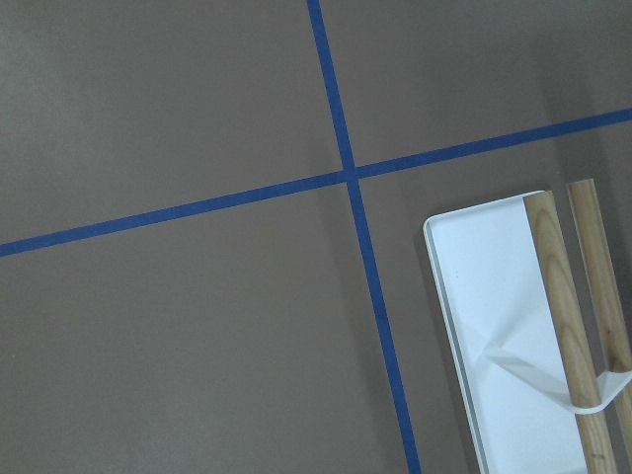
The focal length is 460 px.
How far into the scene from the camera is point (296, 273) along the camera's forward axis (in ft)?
1.24

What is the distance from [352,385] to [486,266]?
147 mm

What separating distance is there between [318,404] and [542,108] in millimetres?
305

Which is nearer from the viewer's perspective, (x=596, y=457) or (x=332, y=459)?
(x=596, y=457)

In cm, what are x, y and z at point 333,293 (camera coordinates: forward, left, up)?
(37.7, -1.4, -4.4)

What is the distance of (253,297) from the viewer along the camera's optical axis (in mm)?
378

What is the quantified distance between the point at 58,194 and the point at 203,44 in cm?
17.2

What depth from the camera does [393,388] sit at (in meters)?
0.38

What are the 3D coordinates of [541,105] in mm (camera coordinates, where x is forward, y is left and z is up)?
(377, -185, 111)

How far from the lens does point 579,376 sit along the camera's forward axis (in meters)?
0.24

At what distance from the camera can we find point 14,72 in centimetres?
37.9

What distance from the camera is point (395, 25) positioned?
1.240ft

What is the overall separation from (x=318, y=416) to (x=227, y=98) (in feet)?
0.89

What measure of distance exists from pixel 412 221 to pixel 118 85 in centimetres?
26.7

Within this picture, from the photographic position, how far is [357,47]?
14.88 inches

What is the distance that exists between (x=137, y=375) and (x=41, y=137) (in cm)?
21.2

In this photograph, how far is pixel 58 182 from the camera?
379mm

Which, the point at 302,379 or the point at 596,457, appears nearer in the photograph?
the point at 596,457

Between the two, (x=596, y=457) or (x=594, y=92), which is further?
(x=594, y=92)

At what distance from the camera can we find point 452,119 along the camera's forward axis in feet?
1.24

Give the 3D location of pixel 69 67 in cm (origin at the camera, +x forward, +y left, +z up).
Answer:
(37.9, 20.4, 14.3)
